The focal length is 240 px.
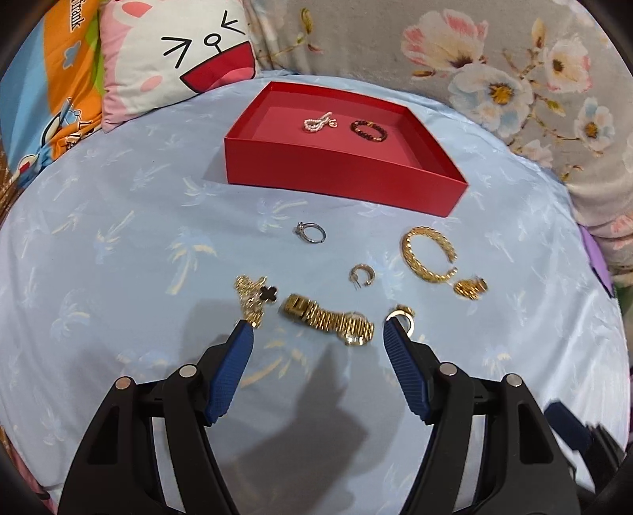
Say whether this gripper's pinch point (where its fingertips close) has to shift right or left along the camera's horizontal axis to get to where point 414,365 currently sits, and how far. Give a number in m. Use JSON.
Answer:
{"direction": "right", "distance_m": 0.036}

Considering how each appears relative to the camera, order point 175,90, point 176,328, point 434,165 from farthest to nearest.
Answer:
point 175,90 → point 434,165 → point 176,328

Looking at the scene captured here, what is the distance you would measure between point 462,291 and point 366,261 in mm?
93

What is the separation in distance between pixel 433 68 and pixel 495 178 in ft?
0.95

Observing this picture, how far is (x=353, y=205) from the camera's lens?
0.750 feet

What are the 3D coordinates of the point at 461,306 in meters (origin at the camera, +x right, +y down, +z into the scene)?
(0.123, 0.042, 0.179)

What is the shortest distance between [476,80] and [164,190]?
0.64m

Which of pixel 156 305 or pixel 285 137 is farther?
pixel 285 137

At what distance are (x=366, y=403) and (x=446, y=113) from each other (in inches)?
23.72

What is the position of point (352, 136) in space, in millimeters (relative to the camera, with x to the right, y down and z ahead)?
(52, -176, 323)

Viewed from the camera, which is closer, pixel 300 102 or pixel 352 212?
pixel 352 212

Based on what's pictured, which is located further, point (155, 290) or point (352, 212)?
point (352, 212)

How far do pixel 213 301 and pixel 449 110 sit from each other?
0.62 m

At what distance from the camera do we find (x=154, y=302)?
13.8cm

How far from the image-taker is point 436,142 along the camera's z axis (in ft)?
0.88

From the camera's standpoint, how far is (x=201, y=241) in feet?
0.57

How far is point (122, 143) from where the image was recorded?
251 mm

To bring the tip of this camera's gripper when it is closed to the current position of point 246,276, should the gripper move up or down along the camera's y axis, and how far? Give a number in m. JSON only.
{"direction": "up", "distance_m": 0.022}

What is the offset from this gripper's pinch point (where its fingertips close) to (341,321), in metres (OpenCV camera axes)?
(0.016, 0.006, 0.020)

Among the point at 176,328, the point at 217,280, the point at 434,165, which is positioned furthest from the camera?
the point at 434,165

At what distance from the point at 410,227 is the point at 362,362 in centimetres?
14.2

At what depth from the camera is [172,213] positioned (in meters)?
0.19

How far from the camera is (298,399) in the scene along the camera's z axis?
12.2 centimetres

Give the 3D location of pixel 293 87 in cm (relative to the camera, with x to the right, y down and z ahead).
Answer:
(-3.8, -28.0, 33.2)

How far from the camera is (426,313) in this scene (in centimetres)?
17.0

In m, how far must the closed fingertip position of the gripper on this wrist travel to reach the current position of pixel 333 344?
0.03

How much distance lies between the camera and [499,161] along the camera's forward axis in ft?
1.25
